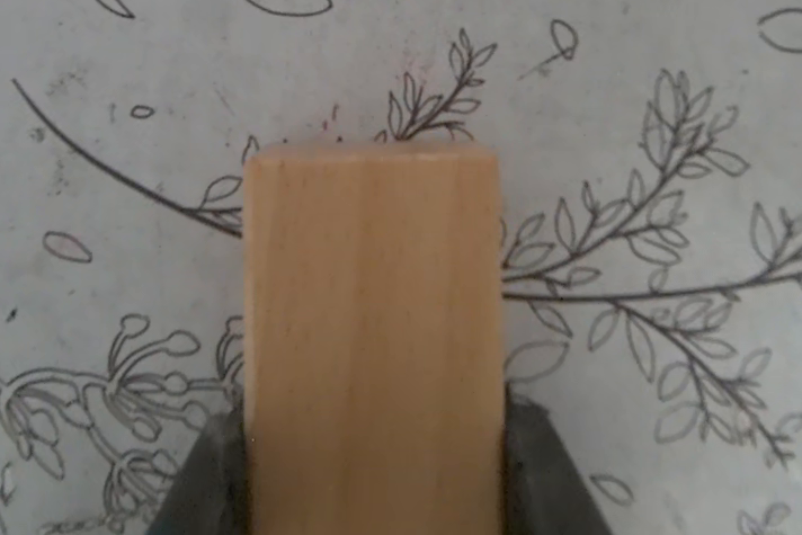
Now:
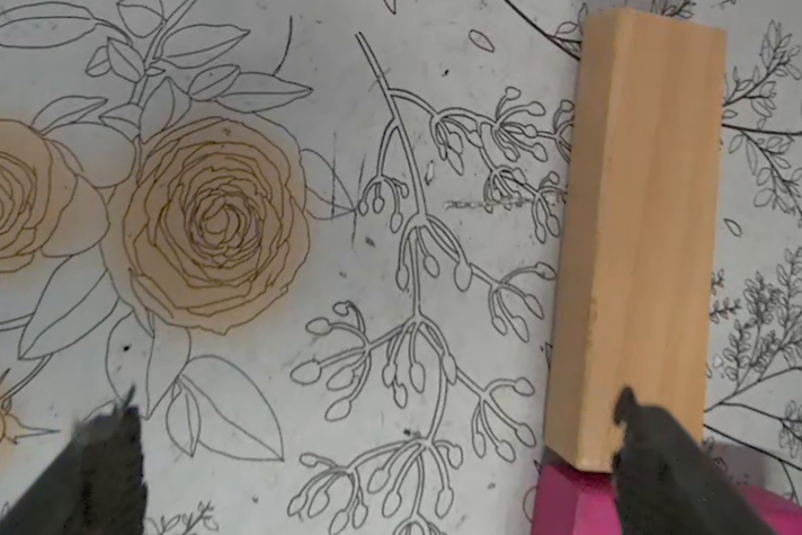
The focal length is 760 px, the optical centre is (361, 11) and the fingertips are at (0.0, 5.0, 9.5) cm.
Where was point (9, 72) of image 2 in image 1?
out of view
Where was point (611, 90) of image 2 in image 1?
[247, 311]
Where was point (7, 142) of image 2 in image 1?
out of view
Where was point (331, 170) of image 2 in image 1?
out of view
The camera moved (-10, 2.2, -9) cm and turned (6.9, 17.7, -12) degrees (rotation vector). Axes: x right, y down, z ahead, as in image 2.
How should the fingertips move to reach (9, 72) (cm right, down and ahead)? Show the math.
Same point in image 1: out of view, so can't triangulate
Depth ~ 14.2 cm
Right of the camera = (x - centre x) * depth / focal length = (9 - 361) * 14.2 / 760 = -6.6 cm
Down from the camera = (y - centre y) * depth / focal length = (72 - 11) * 14.2 / 760 = 1.1 cm
Offset = (right, down, depth) - fingertips = (-6.6, 1.1, 14.2) - (0.0, 5.0, 9.5) = (-6.6, -3.9, 4.7) cm
Would closing now pinch that exact spot? no
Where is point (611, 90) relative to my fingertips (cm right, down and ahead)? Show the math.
Same point in image 1: (247, 311)
Lens distortion: small
Without the rotation = (247, 311) rotated by (-6.9, -17.7, 12) degrees = (-113, 403)
Disparity in x = -113 - 611 = -724 px
Pixels from centre = -113 - 361 = -474 px
Depth = (focal length * move right - pixels from centre * move ahead) / disparity = (760 * (-10) - (-474) * (-9)) / (-724) = (-7600 - 4266) / (-724) = -11866 / (-724) = 16.4 cm
Right of the camera = (x - centre x) * depth / focal length = (611 - 361) * 16.4 / 760 = 5.4 cm
Down from the camera = (y - centre y) * depth / focal length = (90 - 11) * 16.4 / 760 = 1.7 cm
Offset = (right, down, depth) - fingertips = (5.4, 1.7, 16.4) - (0.0, 5.0, 9.5) = (5.4, -3.3, 6.9) cm
Would closing now pinch that exact spot? no
